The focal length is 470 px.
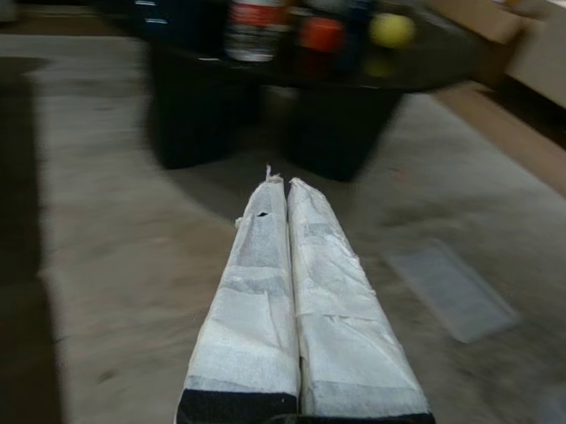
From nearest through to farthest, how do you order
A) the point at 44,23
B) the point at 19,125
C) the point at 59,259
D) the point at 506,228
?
1. the point at 59,259
2. the point at 19,125
3. the point at 506,228
4. the point at 44,23

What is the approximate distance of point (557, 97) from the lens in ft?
6.471

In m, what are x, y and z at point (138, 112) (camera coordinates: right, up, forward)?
(-0.463, 0.315, 1.437)

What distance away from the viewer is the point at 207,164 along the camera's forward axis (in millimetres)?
1304

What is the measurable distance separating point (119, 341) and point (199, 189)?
0.495 metres

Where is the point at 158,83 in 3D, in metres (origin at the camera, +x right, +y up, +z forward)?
(-0.289, 0.296, 1.047)

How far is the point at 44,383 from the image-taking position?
730 millimetres

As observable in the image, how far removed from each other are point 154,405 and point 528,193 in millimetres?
1346

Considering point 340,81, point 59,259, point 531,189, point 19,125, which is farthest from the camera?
point 531,189

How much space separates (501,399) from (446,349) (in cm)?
12.8

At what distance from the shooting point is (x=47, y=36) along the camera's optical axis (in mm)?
1740

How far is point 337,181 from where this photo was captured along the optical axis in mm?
1375

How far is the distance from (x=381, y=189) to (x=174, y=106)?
652 mm

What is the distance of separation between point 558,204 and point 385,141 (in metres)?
0.577

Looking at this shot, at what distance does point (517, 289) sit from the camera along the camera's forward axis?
117.8cm

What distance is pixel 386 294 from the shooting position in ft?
3.493

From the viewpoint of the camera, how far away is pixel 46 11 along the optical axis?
190.4cm

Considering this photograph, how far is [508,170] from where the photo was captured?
5.439ft

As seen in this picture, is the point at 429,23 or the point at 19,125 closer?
the point at 429,23

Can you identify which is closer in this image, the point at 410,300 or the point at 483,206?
the point at 410,300

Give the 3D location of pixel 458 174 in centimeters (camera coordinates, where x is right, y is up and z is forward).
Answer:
(56.2, 11.9, 155.6)

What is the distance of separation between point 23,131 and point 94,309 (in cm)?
67.1

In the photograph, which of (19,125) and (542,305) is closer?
(542,305)
